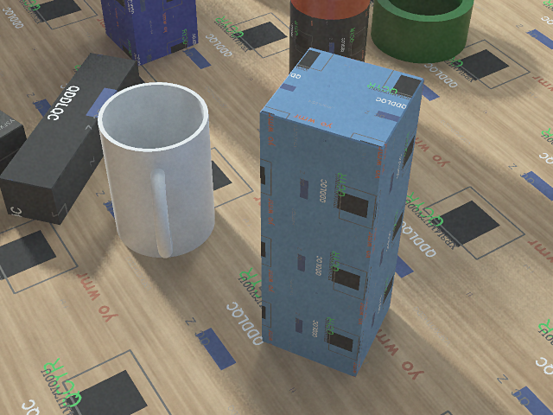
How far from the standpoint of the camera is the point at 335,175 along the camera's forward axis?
1.584ft

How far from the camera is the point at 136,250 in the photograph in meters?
0.682

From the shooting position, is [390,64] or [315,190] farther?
[390,64]

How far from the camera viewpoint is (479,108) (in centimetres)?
81.3

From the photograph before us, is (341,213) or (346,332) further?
(346,332)

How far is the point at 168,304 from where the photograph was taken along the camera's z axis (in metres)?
0.647

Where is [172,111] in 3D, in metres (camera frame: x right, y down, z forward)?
(-0.080, -0.074, 0.673)

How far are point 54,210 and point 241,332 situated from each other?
18.5 cm

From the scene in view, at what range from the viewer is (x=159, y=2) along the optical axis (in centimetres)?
82.5

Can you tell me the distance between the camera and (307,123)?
47.0 centimetres

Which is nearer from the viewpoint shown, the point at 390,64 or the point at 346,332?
the point at 346,332

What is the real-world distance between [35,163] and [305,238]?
27.2 centimetres

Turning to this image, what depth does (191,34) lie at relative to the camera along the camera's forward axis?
2.861ft

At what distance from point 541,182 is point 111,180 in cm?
35.9

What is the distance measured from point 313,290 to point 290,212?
6.6 cm

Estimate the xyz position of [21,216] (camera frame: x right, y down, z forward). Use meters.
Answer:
(-0.206, 0.007, 0.709)

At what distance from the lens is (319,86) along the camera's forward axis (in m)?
0.493

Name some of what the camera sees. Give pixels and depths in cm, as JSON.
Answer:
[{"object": "box", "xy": [333, 204], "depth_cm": 49.9}]
